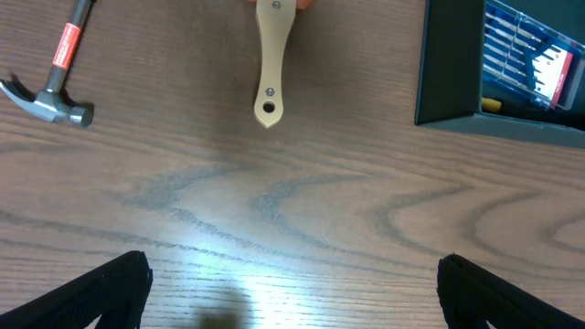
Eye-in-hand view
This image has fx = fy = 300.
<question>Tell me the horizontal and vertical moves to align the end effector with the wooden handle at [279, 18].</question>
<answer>13 millimeters left, then 73 millimeters up.</answer>
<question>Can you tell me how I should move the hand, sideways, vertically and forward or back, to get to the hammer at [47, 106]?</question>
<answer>191 millimeters left, then 13 millimeters up, then 153 millimeters forward.</answer>
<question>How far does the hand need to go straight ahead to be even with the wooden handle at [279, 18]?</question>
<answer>About 213 millimeters.</answer>
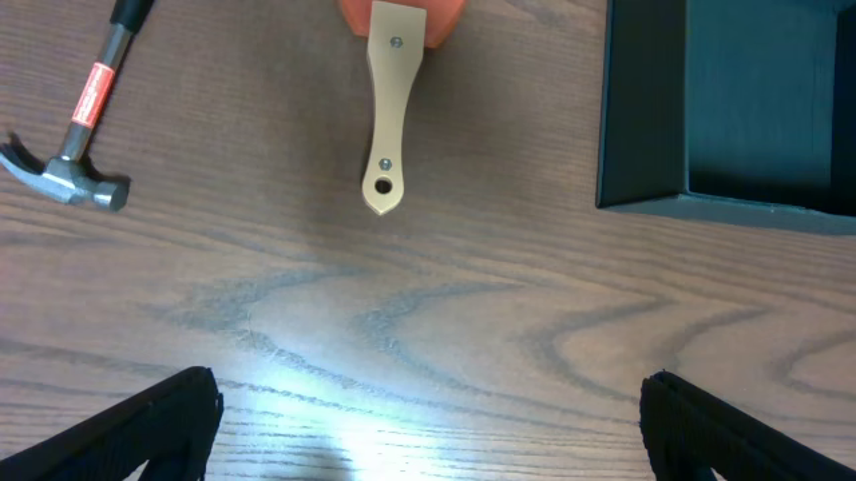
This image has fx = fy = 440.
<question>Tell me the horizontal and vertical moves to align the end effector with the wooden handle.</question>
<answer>21 millimeters left, then 70 millimeters up.</answer>
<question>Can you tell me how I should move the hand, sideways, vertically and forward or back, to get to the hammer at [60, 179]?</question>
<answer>197 millimeters left, then 1 millimeter up, then 149 millimeters forward.</answer>
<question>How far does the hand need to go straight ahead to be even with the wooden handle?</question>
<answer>About 222 millimeters.</answer>
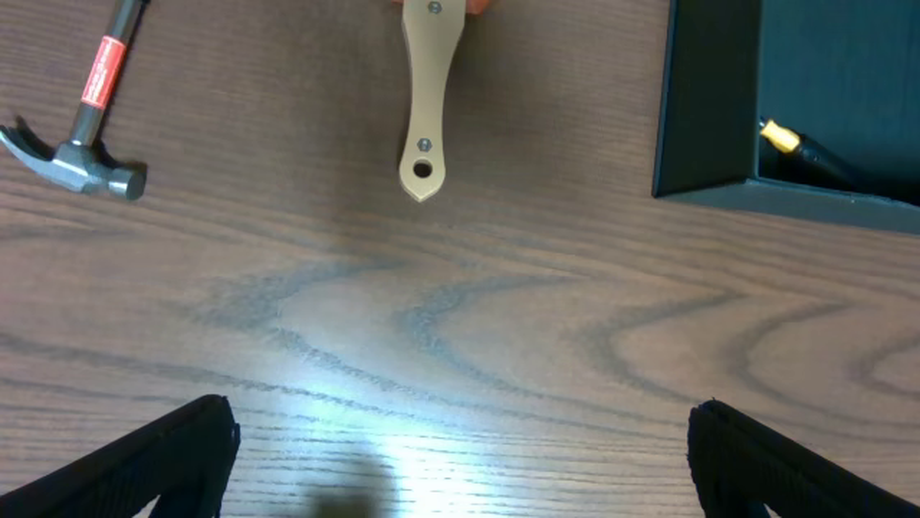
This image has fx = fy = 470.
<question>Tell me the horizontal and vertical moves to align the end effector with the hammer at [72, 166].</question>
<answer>191 millimeters left, then 14 millimeters up.</answer>
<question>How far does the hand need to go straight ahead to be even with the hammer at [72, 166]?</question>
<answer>About 152 millimeters.</answer>
